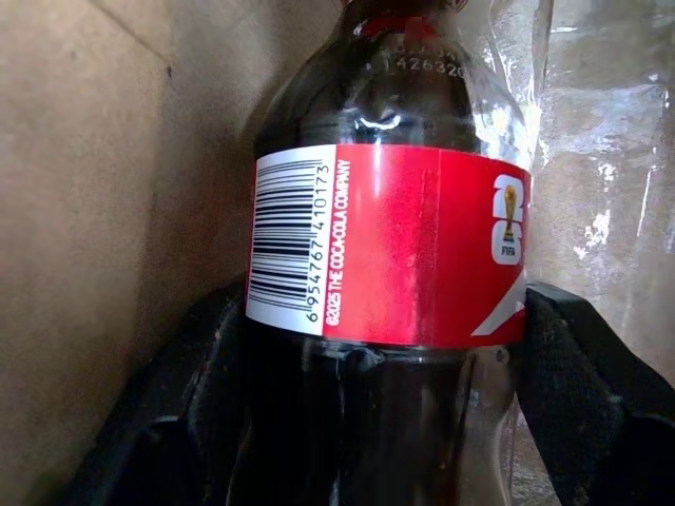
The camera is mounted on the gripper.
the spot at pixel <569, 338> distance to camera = 71 millimeters
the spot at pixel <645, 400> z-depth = 59 millimeters
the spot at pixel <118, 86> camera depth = 65 millimeters
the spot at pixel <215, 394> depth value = 68 millimeters
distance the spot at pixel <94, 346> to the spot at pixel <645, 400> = 82 millimeters
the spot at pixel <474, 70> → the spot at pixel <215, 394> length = 75 millimeters
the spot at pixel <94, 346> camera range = 64 millimeters
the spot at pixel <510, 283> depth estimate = 75 millimeters
